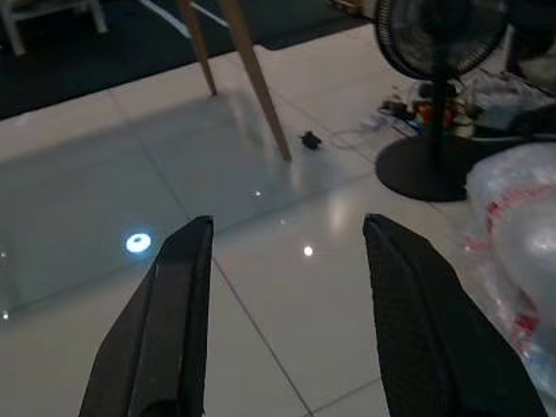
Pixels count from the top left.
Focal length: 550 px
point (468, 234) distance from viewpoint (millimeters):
1177
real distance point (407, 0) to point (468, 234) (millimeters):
547
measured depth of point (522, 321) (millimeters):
1024
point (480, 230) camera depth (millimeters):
1136
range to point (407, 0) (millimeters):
1263
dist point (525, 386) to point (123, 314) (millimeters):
59
